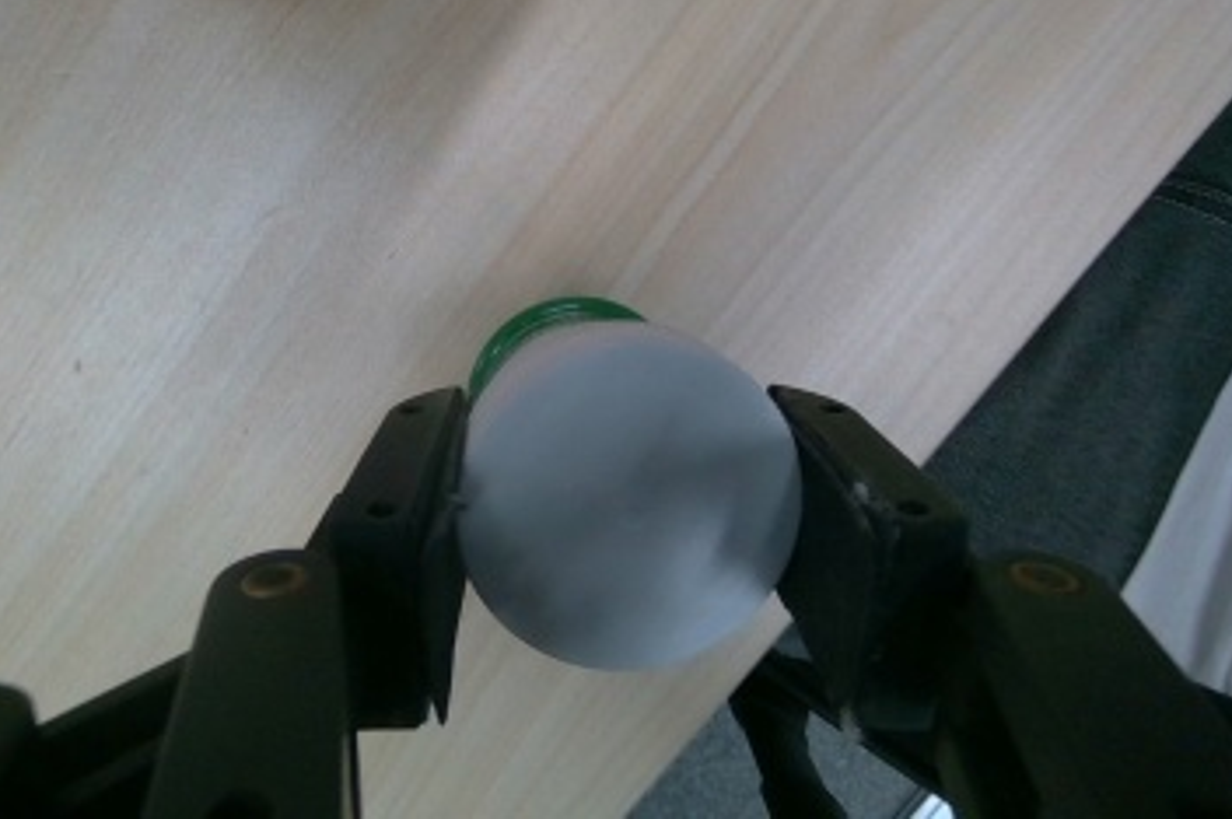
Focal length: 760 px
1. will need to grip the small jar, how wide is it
38 millimeters
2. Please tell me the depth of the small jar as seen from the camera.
81 millimeters
